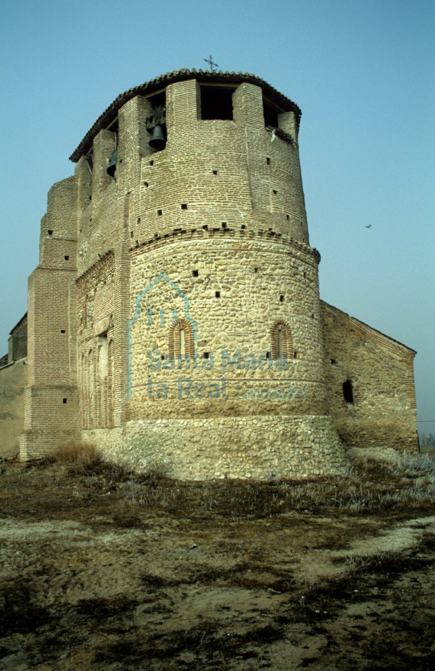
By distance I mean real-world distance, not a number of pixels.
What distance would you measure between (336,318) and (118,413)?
8206 mm

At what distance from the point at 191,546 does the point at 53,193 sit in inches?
656

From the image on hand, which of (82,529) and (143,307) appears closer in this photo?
(82,529)

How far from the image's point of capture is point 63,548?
24.9 feet

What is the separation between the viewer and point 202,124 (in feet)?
50.5

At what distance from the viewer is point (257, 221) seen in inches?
579

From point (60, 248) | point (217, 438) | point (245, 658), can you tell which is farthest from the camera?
point (60, 248)

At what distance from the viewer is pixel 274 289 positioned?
1448 cm

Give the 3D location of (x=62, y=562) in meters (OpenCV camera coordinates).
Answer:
(-2.11, 3.09, 7.05)

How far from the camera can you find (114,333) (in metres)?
15.6

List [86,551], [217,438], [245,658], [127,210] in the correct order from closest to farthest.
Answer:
[245,658] < [86,551] < [217,438] < [127,210]

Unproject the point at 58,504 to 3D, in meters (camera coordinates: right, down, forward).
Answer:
(-3.31, 3.52, 10.78)

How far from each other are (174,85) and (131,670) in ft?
51.7

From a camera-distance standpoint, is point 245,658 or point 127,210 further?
point 127,210

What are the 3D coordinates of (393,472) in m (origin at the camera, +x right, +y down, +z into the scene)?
(5.11, 3.97, 15.02)

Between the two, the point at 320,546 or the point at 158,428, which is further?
the point at 158,428

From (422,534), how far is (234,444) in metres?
5.67

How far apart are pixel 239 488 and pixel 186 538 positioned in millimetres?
3654

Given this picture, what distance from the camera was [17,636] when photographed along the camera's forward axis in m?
4.99

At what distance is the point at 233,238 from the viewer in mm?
14375

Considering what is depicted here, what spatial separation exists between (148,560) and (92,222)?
14359mm

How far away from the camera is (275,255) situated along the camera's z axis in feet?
48.3

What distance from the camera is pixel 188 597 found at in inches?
232
